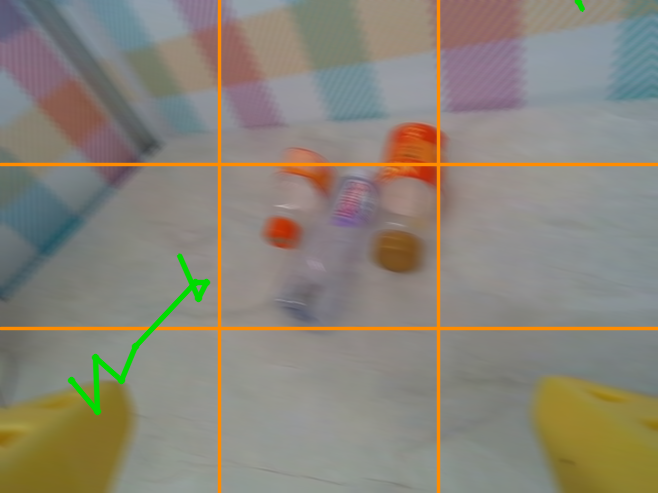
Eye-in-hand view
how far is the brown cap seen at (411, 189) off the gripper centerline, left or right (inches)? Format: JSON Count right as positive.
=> {"right_in": 3.1}
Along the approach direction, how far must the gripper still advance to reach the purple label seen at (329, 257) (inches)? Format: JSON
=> {"result_in": 9.5}
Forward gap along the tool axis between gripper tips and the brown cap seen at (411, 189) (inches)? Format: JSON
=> {"result_in": 11.5}
